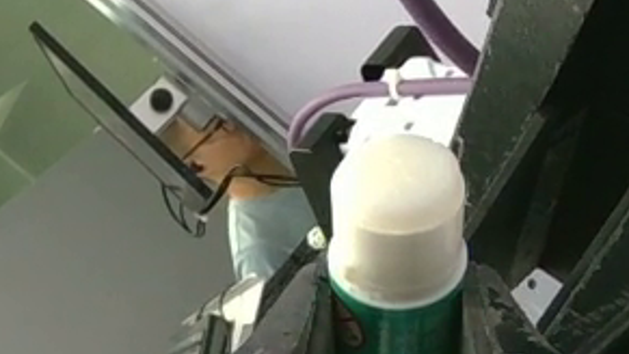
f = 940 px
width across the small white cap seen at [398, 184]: 1.6 centimetres
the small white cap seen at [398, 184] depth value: 11.8 centimetres
